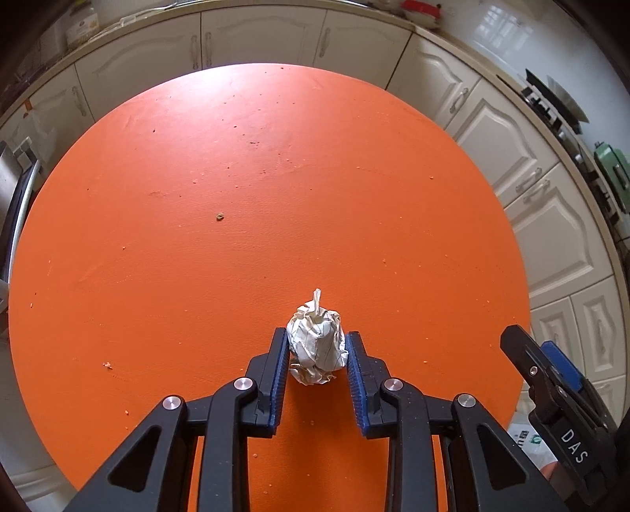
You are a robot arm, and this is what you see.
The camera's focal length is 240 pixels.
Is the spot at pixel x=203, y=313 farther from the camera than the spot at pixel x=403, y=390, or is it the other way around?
spot at pixel x=203, y=313

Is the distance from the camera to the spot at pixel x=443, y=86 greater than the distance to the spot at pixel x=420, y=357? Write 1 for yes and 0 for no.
1

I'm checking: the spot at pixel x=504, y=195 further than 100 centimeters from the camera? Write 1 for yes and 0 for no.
0

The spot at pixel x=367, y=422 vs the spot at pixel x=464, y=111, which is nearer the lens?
spot at pixel x=367, y=422

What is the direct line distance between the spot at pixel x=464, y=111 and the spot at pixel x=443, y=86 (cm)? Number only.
13.9

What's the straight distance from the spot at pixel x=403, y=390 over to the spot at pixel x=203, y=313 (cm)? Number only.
12.4

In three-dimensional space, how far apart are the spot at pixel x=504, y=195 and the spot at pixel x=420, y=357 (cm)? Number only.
85.9

